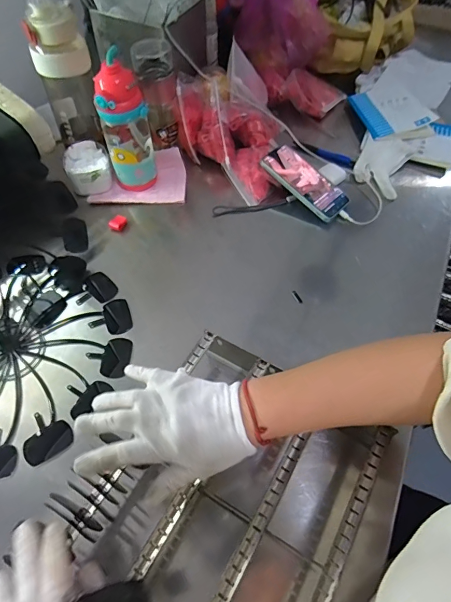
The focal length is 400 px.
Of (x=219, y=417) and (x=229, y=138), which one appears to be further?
(x=229, y=138)

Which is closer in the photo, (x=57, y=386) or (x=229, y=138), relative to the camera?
(x=57, y=386)

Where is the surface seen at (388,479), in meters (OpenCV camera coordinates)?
(0.234, 0.256, 0.567)

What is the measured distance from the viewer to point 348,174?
73.2 centimetres

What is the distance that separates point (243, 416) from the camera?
37.4cm

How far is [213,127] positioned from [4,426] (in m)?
0.564

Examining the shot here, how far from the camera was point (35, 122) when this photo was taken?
641 mm

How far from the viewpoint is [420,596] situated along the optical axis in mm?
255

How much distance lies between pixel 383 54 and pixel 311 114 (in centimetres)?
24.6

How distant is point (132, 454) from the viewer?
0.367 metres

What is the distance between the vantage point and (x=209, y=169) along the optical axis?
2.519 ft

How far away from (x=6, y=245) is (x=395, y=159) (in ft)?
2.274

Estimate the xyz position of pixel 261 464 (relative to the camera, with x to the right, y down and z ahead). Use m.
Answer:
(0.043, 0.195, 0.471)

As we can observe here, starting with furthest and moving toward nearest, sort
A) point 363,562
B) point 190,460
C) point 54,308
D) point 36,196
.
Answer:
point 36,196 > point 54,308 > point 363,562 > point 190,460

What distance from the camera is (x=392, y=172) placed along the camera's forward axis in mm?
719

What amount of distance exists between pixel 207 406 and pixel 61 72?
59.1 cm

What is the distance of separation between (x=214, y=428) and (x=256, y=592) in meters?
0.529

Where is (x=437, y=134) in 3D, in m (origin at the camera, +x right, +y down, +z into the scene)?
(0.418, -0.328, 0.779)

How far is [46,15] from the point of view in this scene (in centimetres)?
57.0

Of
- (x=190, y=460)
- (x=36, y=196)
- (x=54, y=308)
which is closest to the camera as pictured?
(x=190, y=460)

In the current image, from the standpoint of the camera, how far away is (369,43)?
831 millimetres

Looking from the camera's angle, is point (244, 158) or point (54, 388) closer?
point (54, 388)

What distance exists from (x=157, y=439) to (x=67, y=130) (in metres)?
0.584
